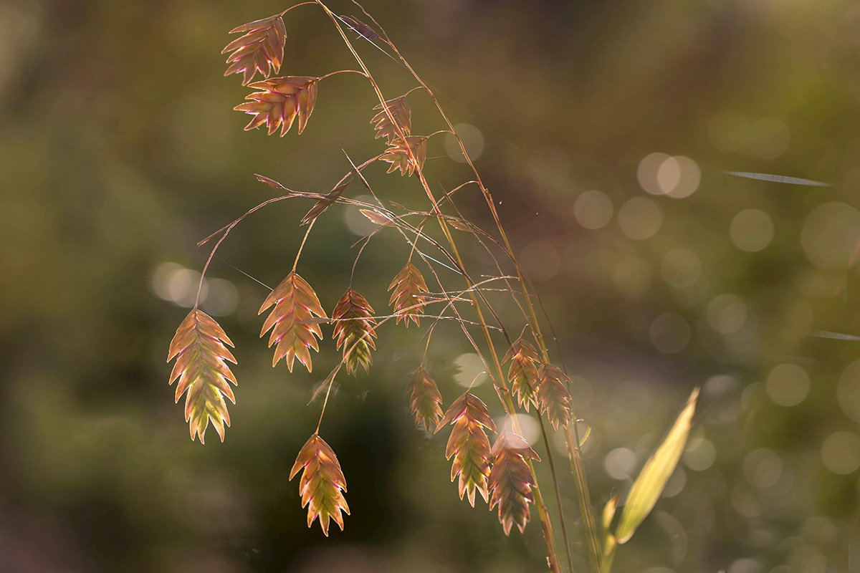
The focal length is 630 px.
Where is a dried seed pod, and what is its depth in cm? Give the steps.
Position in the image: (203, 372)
Endpoints: (194, 309), (203, 443)
Size in the image = √((203 − 194)² + (443 − 309)²) = 134 px
True size ≈ 3.1 cm
Depth = focal length × true size / size in the image = 630 × 3.1 / 134 = 14.6 cm
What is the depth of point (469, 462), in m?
0.149
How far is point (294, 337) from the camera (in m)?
0.151
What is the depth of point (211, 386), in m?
0.145
